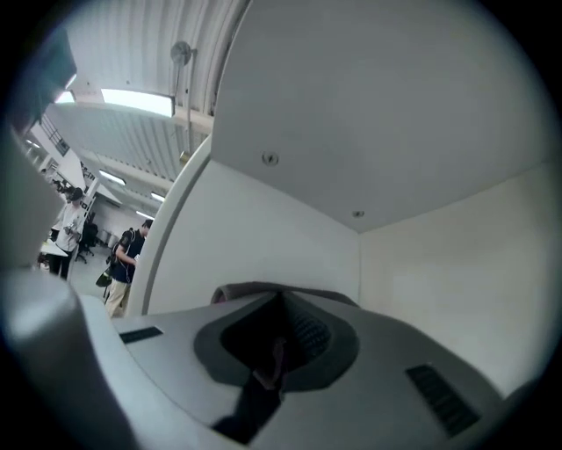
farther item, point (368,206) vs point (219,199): point (368,206)
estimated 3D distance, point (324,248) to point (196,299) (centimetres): 15.1
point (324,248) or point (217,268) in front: point (217,268)
